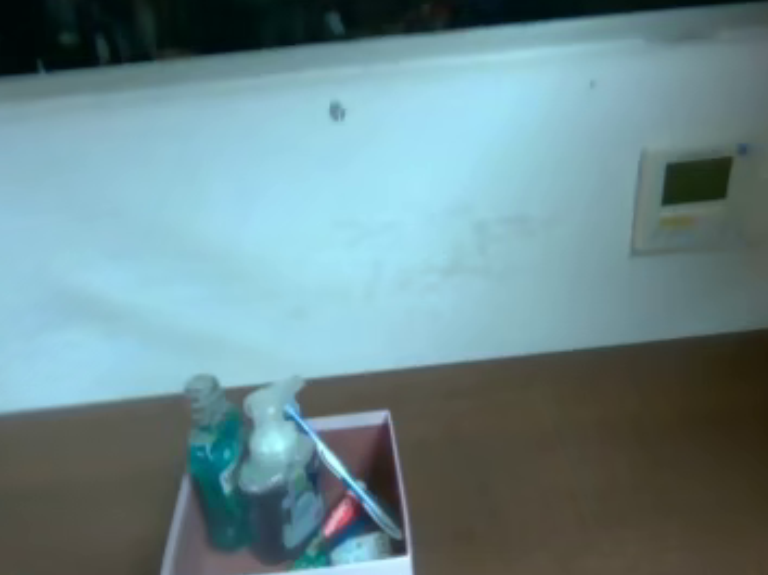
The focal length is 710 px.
**Which edge should a side-to-side scan start from, right or left, if the small panel at (697, 183) is meant to come after the teal bottle at (211, 484)?**
left

**To place a cup beside the teal bottle at (211, 484) on the side away from the small panel at (697, 183), should it go left or right of the teal bottle at (211, 484) in the image?**
left

**Suppose a haze effect is added that grows stronger toward the top of the picture; which of the small panel at (697, 183) or the teal bottle at (211, 484) looks hazier?**
the small panel

